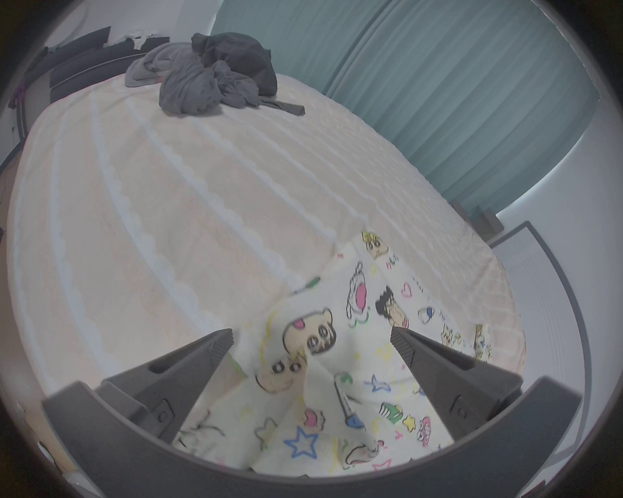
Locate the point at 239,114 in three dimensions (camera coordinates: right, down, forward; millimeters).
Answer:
(-145, -274, 270)

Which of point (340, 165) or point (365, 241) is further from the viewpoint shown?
point (340, 165)

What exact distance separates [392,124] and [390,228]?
1248mm

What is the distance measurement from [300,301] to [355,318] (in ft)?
0.21

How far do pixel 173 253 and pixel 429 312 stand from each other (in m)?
0.32

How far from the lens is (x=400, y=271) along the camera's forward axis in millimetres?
226

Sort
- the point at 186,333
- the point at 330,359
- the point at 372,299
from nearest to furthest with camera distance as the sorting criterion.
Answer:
the point at 186,333 < the point at 330,359 < the point at 372,299

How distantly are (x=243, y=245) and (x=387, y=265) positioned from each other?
0.610ft

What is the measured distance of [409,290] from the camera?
21.9 cm

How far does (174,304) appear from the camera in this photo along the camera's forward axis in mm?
97

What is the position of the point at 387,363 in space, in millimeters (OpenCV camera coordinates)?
(77, 115, 139)

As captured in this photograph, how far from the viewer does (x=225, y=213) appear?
0.15 meters

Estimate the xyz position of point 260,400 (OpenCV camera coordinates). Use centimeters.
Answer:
(-3.2, 9.6, 8.2)

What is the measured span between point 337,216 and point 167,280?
8.08 inches

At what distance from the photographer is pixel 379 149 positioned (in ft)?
2.04

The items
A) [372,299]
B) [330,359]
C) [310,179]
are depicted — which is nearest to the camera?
[330,359]

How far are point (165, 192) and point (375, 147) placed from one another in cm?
73.3

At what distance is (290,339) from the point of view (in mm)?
110

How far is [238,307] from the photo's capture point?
0.12 meters

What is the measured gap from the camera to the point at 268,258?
5.99 inches

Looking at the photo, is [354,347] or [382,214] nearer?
[354,347]

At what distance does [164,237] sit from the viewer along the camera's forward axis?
0.11 m

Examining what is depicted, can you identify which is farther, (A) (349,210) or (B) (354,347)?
(A) (349,210)
